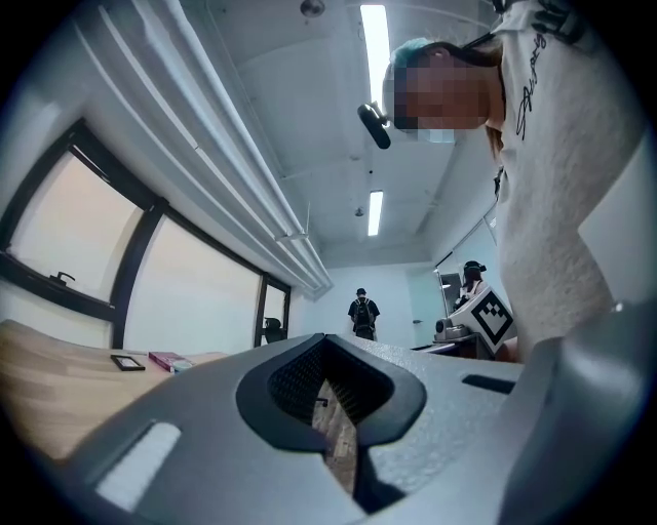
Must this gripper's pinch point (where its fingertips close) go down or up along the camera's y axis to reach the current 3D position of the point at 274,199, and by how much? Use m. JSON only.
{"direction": "up", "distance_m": 0.545}

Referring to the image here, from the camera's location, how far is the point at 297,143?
1.900 meters

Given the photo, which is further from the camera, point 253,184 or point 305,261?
point 305,261

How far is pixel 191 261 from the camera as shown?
1.178 m

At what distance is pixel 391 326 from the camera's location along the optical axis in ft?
10.332

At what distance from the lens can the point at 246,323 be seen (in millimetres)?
1822

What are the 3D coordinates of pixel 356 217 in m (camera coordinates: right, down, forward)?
(0.737, -0.907, 3.411)

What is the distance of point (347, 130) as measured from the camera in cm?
176.9

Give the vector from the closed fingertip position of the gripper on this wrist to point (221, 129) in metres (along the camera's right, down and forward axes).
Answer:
(-0.662, -0.870, 0.593)

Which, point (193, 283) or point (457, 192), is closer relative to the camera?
point (193, 283)

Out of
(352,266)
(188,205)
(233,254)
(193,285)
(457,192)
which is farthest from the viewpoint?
(352,266)

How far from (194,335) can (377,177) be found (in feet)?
10.983

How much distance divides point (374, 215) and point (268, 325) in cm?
236.7

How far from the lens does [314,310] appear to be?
368.3cm

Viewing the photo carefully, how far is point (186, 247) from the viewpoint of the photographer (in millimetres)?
1134

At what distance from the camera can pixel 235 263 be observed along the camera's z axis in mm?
1772

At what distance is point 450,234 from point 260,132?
388.4cm

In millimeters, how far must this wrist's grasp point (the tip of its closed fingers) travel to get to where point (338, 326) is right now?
3623

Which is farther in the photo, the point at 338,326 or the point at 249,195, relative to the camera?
the point at 338,326

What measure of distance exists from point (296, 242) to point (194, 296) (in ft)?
4.202

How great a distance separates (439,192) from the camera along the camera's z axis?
266.9cm

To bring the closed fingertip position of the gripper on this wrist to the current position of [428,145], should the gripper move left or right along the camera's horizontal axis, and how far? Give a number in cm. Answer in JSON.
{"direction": "right", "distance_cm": 164.4}

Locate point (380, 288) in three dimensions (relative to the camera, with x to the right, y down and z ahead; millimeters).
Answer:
(1362, 754, 3596)

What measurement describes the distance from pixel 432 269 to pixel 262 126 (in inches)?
180.18

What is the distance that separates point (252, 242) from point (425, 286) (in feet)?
12.552

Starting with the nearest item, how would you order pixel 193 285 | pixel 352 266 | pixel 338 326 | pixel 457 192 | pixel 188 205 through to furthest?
pixel 188 205, pixel 193 285, pixel 457 192, pixel 338 326, pixel 352 266

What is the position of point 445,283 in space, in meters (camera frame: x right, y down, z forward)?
(3.005, 0.645, 3.260)
